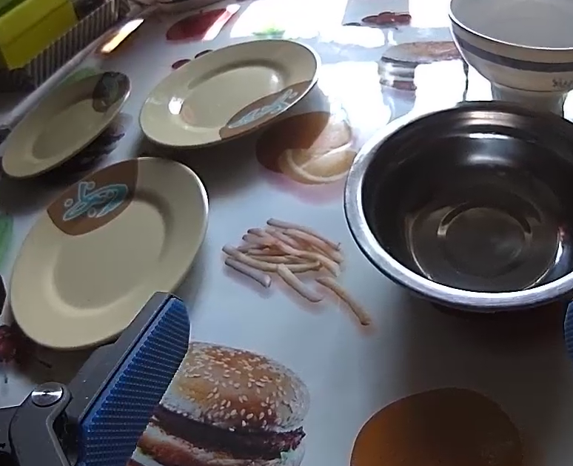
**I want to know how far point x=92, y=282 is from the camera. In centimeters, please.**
26.2 centimeters.

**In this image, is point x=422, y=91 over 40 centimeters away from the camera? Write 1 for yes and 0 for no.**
0

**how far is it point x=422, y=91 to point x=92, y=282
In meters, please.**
0.259 meters.

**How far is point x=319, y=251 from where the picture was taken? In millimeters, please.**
238 millimeters.

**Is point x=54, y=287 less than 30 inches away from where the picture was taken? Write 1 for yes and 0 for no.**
1

